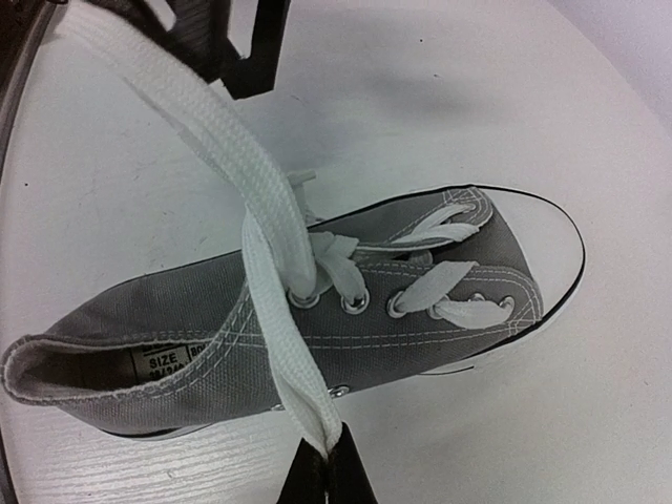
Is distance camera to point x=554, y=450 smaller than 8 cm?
No
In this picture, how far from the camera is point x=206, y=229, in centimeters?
17.6 cm
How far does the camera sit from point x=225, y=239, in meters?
0.176 m
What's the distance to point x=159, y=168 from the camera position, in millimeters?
188 mm
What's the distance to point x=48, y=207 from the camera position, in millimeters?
169 mm
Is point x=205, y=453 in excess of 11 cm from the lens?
Yes
